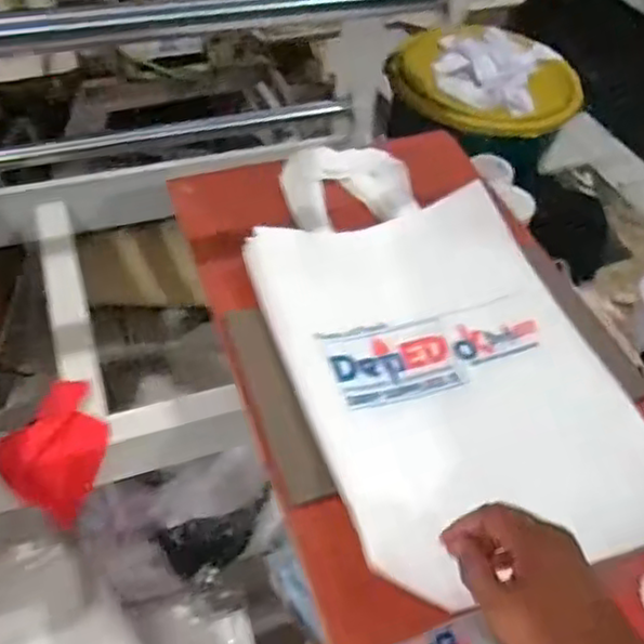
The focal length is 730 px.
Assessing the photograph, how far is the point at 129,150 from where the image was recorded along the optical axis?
118.3 centimetres

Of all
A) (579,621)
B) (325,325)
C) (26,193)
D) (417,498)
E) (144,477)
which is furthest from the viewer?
(144,477)

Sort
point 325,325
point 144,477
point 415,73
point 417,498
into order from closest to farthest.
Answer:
1. point 417,498
2. point 325,325
3. point 144,477
4. point 415,73

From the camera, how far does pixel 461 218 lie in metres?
0.85

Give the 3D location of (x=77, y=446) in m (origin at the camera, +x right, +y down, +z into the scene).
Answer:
(-0.251, 0.127, 0.753)

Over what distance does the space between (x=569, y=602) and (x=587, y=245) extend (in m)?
1.28

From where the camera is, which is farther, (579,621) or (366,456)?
(366,456)

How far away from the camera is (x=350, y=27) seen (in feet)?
3.31

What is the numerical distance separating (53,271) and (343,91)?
497 millimetres

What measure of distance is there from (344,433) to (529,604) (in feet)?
0.77

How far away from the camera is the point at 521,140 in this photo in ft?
5.46

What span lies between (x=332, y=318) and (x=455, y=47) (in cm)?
120.2

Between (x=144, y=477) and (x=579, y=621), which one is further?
(x=144, y=477)

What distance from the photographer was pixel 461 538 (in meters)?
0.53

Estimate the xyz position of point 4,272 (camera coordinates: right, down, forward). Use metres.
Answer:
(-0.613, -0.097, 1.398)

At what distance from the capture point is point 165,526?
1.19 m

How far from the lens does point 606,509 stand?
62.5cm

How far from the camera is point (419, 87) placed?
5.599ft

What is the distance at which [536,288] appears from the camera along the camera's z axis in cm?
79.8

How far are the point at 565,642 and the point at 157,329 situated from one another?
4.646 ft

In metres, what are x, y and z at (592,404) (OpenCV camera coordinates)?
(0.254, 0.077, 0.690)

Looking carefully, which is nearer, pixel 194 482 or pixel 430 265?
pixel 430 265

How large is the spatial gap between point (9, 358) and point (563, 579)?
4.074 ft
